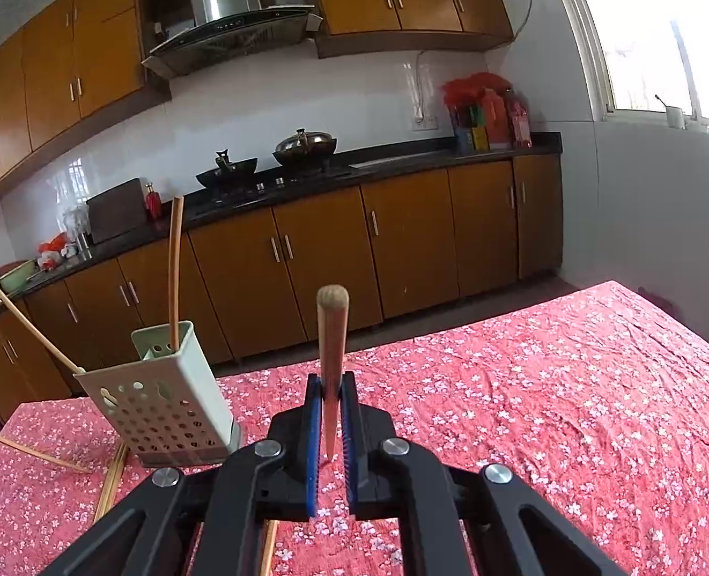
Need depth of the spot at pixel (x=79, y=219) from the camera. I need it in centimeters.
145.3 centimeters
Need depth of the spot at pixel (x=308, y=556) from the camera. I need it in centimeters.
19.0 centimeters
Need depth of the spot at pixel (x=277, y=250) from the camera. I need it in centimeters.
135.8 centimeters
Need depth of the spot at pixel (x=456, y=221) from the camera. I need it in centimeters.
147.4 centimeters
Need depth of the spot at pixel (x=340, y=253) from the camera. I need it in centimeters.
142.2 centimeters
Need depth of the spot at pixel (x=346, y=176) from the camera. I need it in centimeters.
136.0 centimeters
